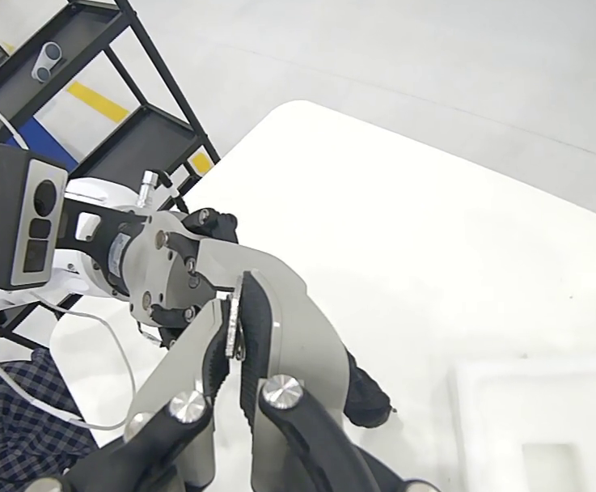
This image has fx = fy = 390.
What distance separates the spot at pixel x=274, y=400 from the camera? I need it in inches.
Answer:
3.2 inches
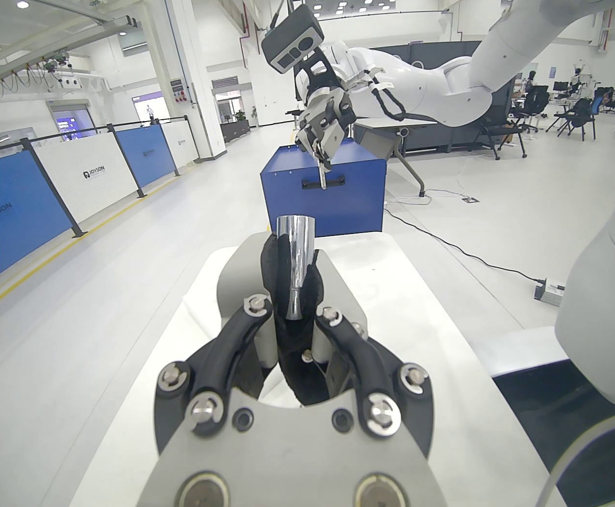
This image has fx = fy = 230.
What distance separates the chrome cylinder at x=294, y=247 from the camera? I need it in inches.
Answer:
4.5 inches
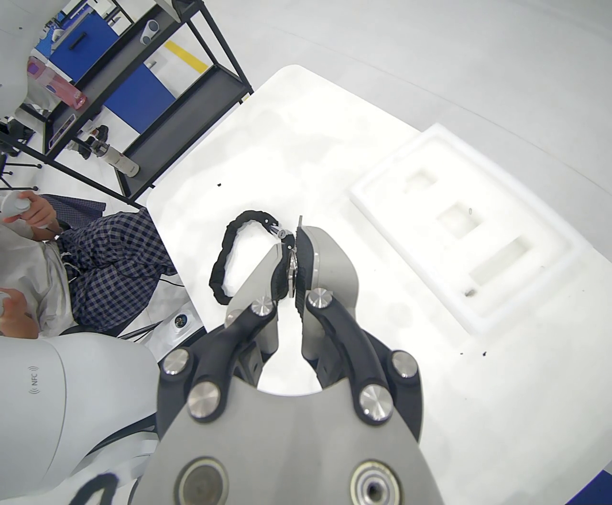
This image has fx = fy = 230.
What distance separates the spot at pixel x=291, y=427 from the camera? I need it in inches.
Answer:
2.2 inches
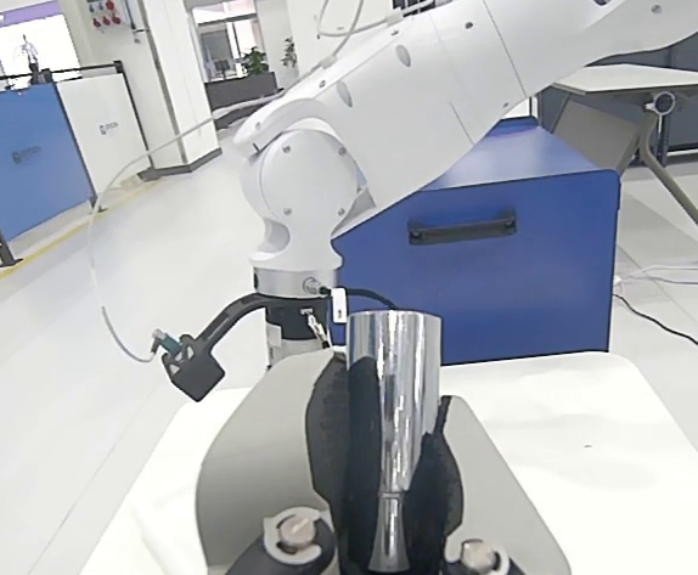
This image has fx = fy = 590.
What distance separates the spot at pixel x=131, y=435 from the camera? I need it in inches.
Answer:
74.8 inches
